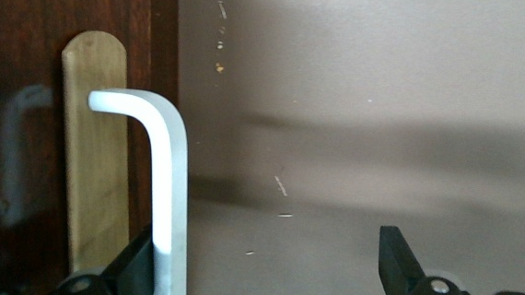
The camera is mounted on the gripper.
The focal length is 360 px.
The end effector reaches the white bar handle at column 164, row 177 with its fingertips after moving 3.6 centimetres left, 3.8 centimetres up and 3.6 centimetres back.
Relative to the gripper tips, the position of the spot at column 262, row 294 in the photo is lower.
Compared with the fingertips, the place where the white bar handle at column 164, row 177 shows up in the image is higher.
